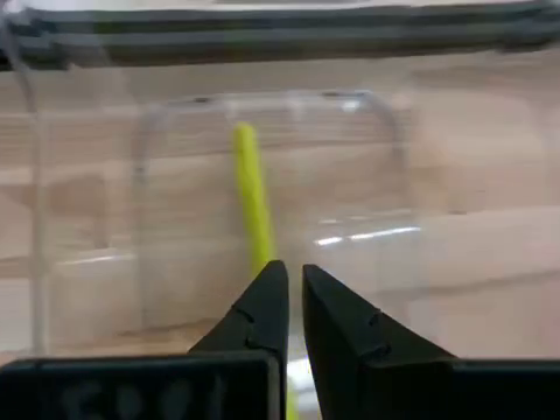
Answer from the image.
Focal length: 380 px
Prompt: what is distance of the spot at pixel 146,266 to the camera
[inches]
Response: Roughly 7.1 inches.

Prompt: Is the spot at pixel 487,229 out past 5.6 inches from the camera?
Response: Yep.

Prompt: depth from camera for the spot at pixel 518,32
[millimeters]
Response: Roughly 226 millimeters.

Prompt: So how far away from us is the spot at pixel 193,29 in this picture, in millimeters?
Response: Roughly 195 millimeters.

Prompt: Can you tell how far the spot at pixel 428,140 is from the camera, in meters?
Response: Roughly 0.216 meters.

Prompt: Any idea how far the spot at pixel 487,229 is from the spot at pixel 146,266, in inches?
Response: Roughly 7.2 inches.

